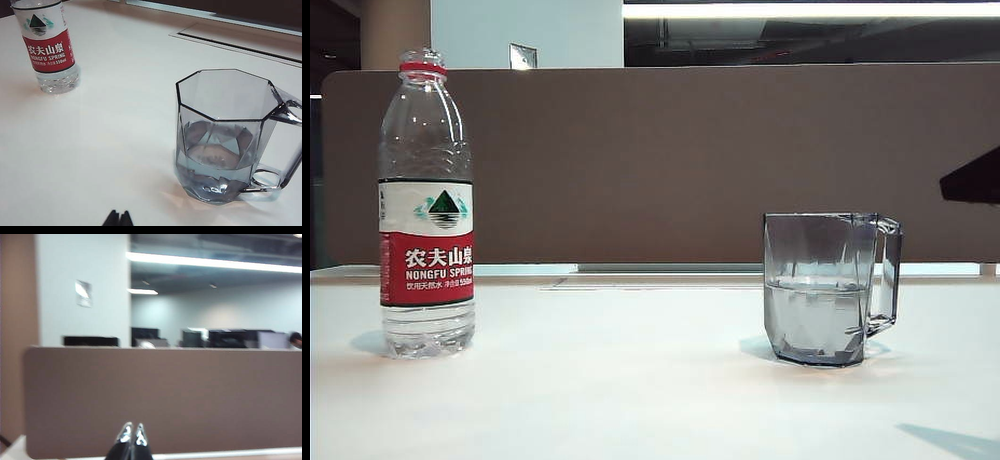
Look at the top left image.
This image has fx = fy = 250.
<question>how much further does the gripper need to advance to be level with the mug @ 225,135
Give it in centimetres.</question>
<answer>approx. 9.1 cm</answer>
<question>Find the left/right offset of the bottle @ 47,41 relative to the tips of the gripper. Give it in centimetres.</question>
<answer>left by 13.2 cm</answer>
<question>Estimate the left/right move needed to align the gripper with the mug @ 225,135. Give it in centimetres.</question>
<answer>right by 6.5 cm</answer>
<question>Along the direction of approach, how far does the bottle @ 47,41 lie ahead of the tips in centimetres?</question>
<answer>approx. 29.5 cm</answer>
